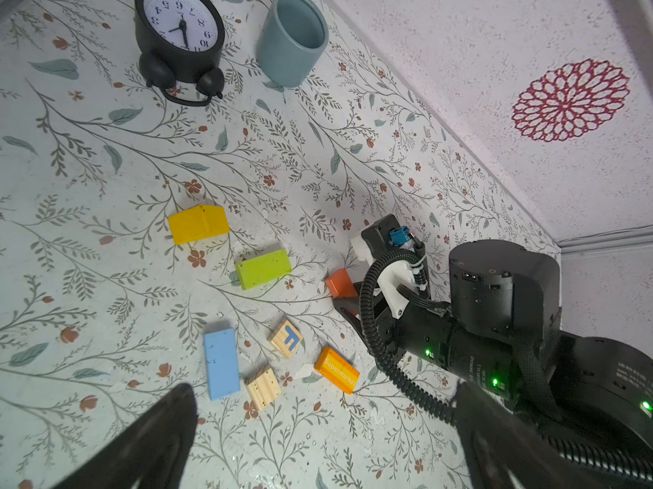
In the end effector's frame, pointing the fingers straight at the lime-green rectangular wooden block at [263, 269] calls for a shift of 0.07 m to the left and 0.08 m down.
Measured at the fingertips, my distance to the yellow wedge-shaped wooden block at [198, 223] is 0.24 m.
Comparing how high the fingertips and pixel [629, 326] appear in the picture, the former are lower.
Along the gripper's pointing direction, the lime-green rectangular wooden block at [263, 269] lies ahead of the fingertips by 0.21 m.
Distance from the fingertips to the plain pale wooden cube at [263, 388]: 0.23 m.
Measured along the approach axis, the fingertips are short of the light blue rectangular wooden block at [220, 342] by 0.15 m.
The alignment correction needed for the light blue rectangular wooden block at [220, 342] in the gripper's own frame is 0.11 m to the left and 0.12 m down.
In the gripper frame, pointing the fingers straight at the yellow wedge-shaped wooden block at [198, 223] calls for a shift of 0.13 m to the left and 0.02 m down.
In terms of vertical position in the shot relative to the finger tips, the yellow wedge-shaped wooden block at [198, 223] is further up.
